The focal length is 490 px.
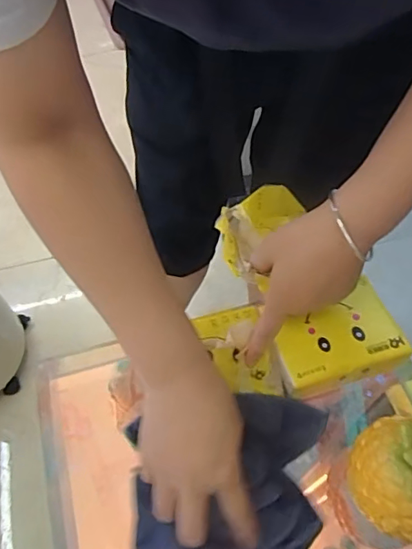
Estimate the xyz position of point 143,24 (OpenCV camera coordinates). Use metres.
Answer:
(-0.063, -0.253, 0.474)

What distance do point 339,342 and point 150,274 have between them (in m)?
0.205

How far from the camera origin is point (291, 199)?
1.803 feet

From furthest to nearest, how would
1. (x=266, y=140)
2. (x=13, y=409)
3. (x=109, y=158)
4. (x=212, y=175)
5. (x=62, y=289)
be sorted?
(x=62, y=289)
(x=13, y=409)
(x=212, y=175)
(x=266, y=140)
(x=109, y=158)

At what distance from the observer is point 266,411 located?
48.9 centimetres

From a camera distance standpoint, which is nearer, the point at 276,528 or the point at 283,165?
the point at 276,528

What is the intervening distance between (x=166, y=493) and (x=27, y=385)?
0.795m

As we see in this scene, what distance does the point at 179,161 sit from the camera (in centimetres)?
60.2

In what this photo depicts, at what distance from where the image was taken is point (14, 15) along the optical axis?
23.0 centimetres

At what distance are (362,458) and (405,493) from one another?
0.044m

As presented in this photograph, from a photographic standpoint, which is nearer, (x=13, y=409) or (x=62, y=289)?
(x=13, y=409)

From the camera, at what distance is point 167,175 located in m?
0.630

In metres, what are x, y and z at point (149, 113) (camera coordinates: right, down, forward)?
(-0.066, -0.189, 0.559)

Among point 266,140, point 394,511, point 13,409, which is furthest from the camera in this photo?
point 13,409

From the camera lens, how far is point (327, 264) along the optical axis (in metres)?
0.411

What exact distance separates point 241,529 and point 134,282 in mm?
214

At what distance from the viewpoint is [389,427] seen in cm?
42.3

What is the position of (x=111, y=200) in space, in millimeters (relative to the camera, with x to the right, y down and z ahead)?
(-69, -54, 351)

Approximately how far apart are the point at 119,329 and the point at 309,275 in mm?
160

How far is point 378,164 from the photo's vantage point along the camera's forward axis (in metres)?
0.377

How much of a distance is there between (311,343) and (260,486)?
0.133m

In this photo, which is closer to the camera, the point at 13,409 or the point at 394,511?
the point at 394,511

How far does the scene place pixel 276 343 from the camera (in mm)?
484
